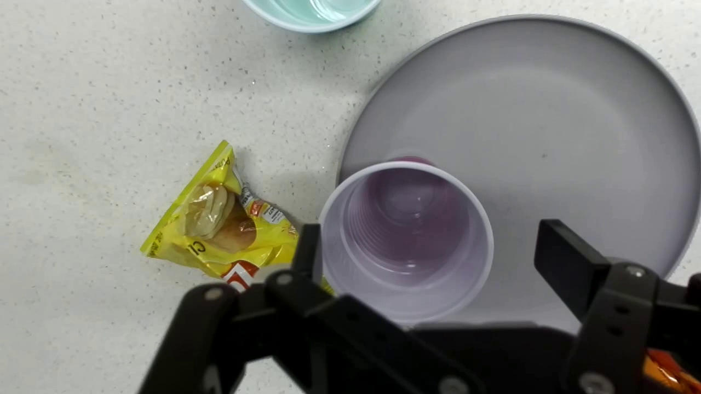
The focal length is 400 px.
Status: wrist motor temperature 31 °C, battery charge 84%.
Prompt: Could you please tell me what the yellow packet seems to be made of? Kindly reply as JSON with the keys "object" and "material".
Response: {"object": "yellow packet", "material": "plastic film"}

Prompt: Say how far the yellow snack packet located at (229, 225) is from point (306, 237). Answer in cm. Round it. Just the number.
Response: 18

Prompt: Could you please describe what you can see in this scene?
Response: A light purple cup stands partly over the edge of a round grey plate on a pale speckled surface, with a yellow snack packet to its left. Part of a pale green cup is visible at the top, and black gripper fingers reach in from the bottom. Something shiny in orange and red is partly visible at the lower right.

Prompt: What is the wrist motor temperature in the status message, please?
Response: 31 °C

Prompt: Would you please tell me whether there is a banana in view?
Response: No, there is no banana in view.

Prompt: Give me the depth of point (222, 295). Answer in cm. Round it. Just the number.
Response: 10

